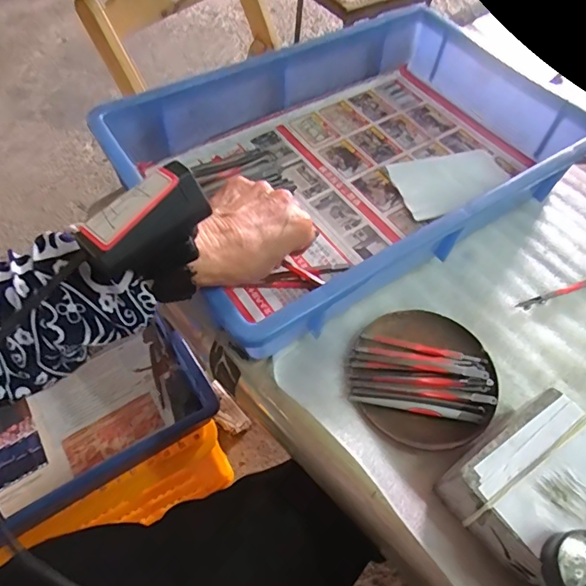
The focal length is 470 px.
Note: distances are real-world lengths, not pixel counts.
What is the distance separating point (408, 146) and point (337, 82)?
0.124 metres

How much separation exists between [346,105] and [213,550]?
501mm

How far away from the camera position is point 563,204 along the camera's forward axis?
1.634 ft

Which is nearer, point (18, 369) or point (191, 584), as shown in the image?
point (18, 369)

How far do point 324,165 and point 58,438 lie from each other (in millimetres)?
493

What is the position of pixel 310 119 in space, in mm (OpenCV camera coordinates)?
(22, -208, 553)

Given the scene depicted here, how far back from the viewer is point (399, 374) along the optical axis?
361mm

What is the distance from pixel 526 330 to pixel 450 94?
336mm

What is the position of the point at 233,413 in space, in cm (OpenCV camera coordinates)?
(-11.5, 23.4, 91.2)

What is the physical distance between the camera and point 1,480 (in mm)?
603

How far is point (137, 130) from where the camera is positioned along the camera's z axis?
45.8cm

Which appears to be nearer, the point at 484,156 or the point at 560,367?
the point at 560,367

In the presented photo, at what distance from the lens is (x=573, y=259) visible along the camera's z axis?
45.3 centimetres

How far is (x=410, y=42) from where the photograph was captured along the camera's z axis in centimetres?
58.3

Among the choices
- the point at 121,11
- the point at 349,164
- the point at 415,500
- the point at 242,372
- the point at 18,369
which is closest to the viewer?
the point at 18,369

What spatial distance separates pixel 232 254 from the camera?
307mm

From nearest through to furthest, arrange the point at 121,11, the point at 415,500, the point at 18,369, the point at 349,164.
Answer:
the point at 18,369 < the point at 415,500 < the point at 349,164 < the point at 121,11

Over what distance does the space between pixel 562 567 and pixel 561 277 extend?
0.919ft

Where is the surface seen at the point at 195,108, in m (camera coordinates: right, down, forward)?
(-0.101, -0.192, 0.482)

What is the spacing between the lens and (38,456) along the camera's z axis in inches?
24.39

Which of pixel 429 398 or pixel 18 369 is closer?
pixel 18 369

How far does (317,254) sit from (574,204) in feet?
0.977

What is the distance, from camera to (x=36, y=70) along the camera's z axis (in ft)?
4.712
